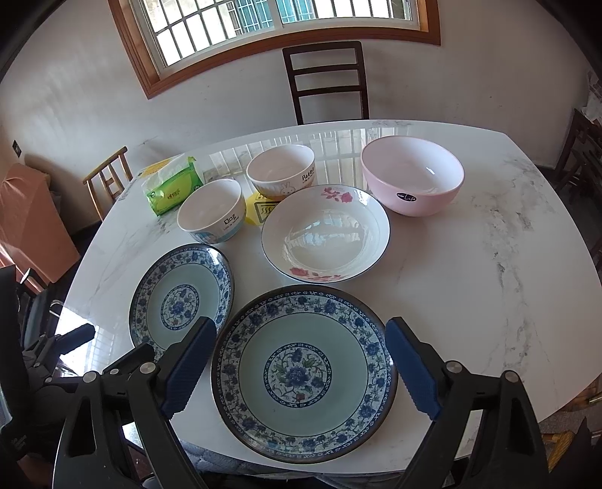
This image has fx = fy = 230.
From the camera, how far is the pink bowl at (412, 180)? A rough figure will do.
13 inches.
Distance from camera: which is greater, the flowered dish at (325, 233) or the green tissue pack at (171, 188)?
The green tissue pack.
Depth estimate for the counter at (489, 271), please. A rough figure will do.
9 inches.
Distance between the flowered dish at (325, 233) and the green tissue pack at (171, 188) please
A rough figure will do.
13 inches.
Please report the distance between the lens and the surface at (380, 296). A rough figure will do.
10 inches.
i need the depth for the surface at (414, 110)
A rough figure will do.
37 inches.
